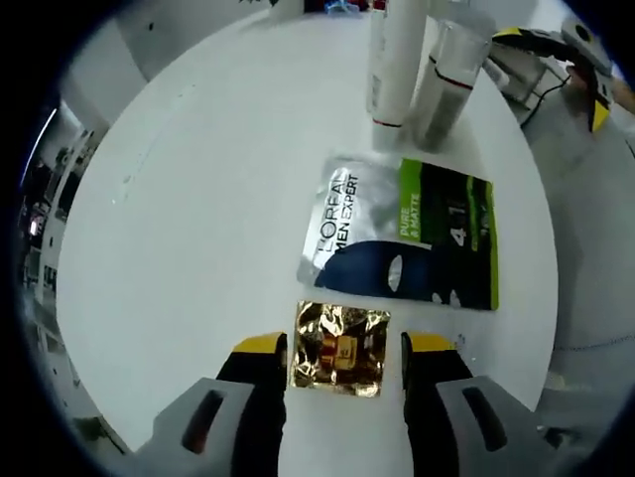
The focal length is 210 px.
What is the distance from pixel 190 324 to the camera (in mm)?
136

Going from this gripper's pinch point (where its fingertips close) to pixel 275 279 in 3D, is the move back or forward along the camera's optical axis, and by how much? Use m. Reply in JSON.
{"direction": "forward", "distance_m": 0.021}

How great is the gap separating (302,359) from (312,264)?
68mm

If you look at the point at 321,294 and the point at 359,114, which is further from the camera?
the point at 359,114

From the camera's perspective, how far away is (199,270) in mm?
148

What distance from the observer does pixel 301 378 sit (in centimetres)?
12.5

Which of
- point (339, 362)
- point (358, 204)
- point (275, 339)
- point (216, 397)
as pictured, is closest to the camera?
point (216, 397)

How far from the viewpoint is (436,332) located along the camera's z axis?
130mm

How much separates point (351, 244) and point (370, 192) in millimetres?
45

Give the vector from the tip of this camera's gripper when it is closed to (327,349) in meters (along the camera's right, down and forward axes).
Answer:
(-0.004, 0.020, 0.006)

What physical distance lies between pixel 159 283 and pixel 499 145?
0.406 meters

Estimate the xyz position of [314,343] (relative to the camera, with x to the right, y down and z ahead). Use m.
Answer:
(-0.016, 0.067, 0.132)

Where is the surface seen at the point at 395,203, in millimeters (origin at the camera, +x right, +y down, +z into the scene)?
(44, -32, 155)

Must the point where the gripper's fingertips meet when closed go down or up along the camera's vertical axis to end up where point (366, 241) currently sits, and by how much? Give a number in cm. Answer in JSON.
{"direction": "up", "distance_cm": 5.2}

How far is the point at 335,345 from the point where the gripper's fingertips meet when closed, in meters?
0.019

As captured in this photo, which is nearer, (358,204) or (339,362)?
(339,362)

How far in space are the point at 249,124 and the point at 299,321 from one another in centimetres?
20.8

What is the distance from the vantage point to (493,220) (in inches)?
5.98

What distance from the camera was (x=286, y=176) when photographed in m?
0.169

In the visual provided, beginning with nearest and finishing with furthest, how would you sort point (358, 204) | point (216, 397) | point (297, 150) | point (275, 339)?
point (216, 397) < point (275, 339) < point (358, 204) < point (297, 150)

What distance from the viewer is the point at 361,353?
0.129 meters

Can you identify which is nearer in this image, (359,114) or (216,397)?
(216,397)

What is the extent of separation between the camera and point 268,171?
0.562 ft

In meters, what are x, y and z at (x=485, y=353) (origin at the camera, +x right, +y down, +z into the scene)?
(0.119, 0.087, 0.122)

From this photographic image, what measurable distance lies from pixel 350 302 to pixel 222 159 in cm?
18.4

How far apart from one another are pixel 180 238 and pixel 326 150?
0.160 m

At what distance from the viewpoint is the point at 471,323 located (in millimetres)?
130
